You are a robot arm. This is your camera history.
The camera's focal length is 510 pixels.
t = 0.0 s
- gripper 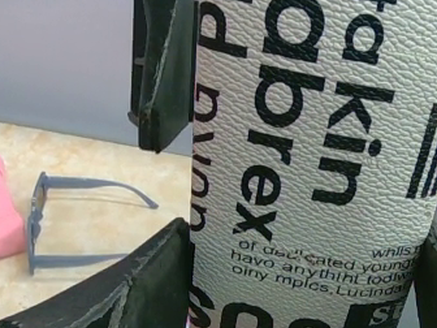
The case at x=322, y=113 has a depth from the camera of 0.102 m.
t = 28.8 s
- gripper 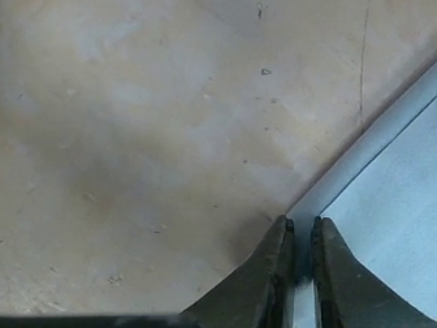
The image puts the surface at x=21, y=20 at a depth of 0.147 m.
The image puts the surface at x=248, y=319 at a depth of 0.078 m.
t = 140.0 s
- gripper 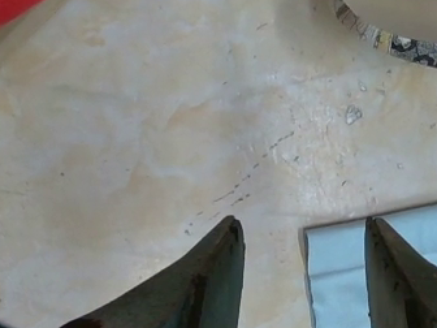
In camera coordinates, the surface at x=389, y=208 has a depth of 0.257 m.
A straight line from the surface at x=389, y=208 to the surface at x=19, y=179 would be 0.174 m long.
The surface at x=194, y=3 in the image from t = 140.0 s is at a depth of 0.224 m.
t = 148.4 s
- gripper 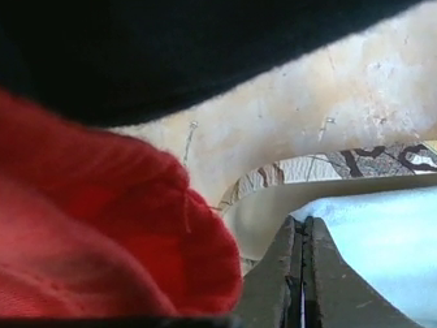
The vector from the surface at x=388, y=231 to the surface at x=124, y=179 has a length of 0.080 m.
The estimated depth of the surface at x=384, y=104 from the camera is 0.199 m.
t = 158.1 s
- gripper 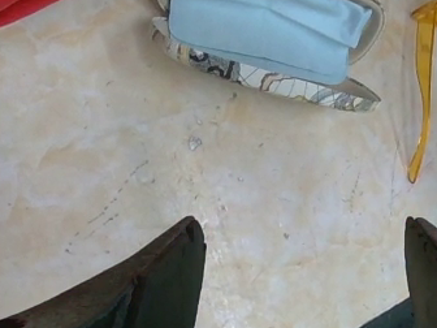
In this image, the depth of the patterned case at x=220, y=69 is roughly 0.285 m.
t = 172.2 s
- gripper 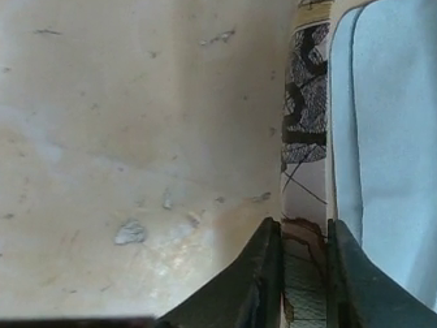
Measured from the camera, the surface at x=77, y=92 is 0.146 m away.
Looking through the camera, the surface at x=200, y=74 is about 0.154 m away.
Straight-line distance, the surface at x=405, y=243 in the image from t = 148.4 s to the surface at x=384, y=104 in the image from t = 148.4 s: 0.068 m.
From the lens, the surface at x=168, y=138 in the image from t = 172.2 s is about 0.156 m away.
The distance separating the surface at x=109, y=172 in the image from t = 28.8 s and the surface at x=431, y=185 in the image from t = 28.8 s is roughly 0.100 m.
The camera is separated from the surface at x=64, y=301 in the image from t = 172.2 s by 0.161 m.
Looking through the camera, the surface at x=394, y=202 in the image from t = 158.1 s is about 0.391 m away.
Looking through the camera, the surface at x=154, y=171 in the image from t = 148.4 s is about 0.147 m away.
